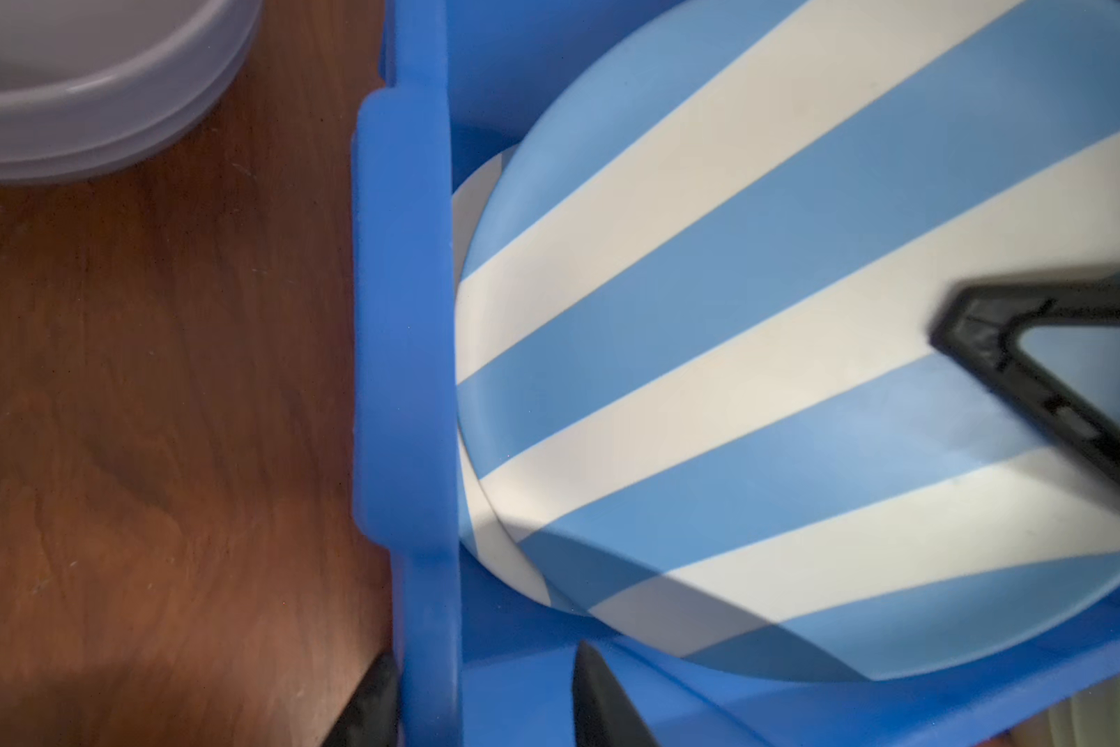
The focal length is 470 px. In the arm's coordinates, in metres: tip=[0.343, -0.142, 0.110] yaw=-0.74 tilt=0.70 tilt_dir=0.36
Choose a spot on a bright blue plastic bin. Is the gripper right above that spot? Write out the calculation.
Bright blue plastic bin: pixel (495, 33)
Spot straight below the gripper: (482, 667)
Offset right in the picture ≈ 0.018 m
Offset up in the picture ≈ 0.175 m
Picture right, in the arm's axes = (cos(yaw), sin(yaw)) = (cos(-0.74), sin(-0.74)) = (0.738, -0.674)
Picture up, in the arm's axes = (-sin(yaw), cos(yaw)) = (0.674, 0.738)
Move = offset right × picture right + offset up × picture up = 0.018 × (0.738, -0.674) + 0.175 × (0.674, 0.738) = (0.131, 0.117) m
Target = tip + move = (0.343, -0.142) + (0.131, 0.117) = (0.474, -0.025) m
Distance to move = √(0.131² + 0.117²) = 0.176 m
Lined up (within 0.02 m)? 0.176 ≥ 0.02, so no
